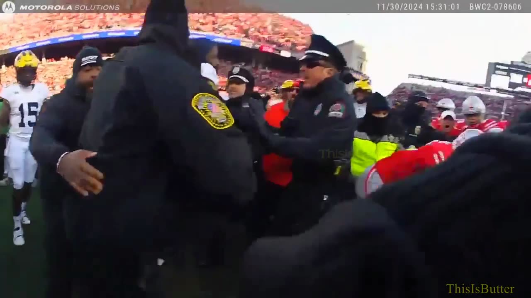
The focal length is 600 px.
Input: Work out how far pixel (110, 149) is from the camera's viewpoint. (Unit: metres)
Output: Estimated at 3.62 m.
Input: whats closer to the camera pixel (339, 245) or the yellow football helmet seen at (26, 67)
Output: pixel (339, 245)
Input: Is the ski mask seen at (373, 120) less than 5.5 m away from where the picture was taken?
Output: Yes
Input: Where along the depth axis is the police hat seen at (324, 52), counting from the camera? (Unit: metres)
Output: Estimated at 3.70 m.
